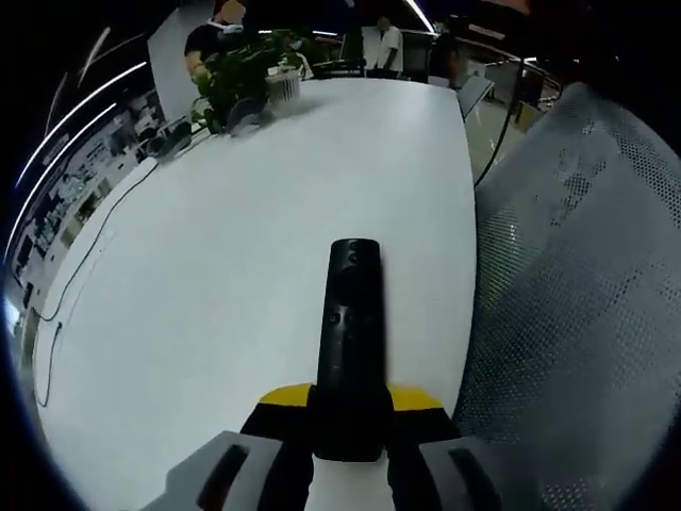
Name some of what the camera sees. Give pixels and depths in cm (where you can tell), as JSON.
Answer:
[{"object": "potted plant", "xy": [250, 69]}, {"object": "white table", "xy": [213, 256], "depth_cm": 19.2}, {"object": "grey mesh chair", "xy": [580, 297]}, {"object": "long black remote control", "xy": [350, 330], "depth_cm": 11.9}]

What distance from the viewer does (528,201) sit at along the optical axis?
0.485 ft

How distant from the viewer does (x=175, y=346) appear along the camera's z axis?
0.457ft

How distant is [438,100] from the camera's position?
570mm

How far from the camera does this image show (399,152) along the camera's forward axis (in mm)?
290

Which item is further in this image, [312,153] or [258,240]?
[312,153]

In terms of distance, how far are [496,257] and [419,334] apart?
0.330 feet

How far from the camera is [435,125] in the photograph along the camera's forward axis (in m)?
0.38

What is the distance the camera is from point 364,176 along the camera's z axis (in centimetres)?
25.3

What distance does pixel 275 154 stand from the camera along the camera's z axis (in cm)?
30.9

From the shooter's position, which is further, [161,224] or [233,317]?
[161,224]

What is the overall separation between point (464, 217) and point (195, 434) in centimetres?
30.4

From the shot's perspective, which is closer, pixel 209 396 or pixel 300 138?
pixel 209 396

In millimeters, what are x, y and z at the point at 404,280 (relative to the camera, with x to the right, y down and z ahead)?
(40, 6, 167)

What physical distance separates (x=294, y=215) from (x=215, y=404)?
0.602 feet

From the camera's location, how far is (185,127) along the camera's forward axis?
0.39 metres

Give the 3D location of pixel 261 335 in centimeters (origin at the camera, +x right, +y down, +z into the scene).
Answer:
(-6.4, 4.5, 14.7)

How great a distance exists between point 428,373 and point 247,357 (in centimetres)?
12.2
